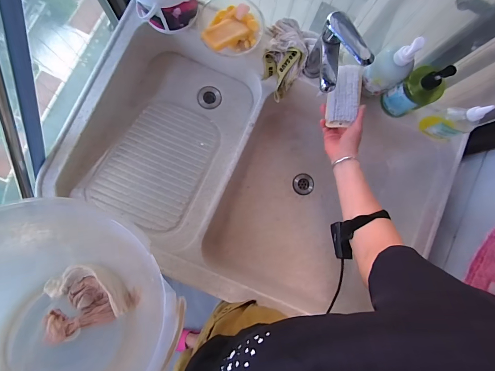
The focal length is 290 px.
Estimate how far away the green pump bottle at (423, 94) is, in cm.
59.8
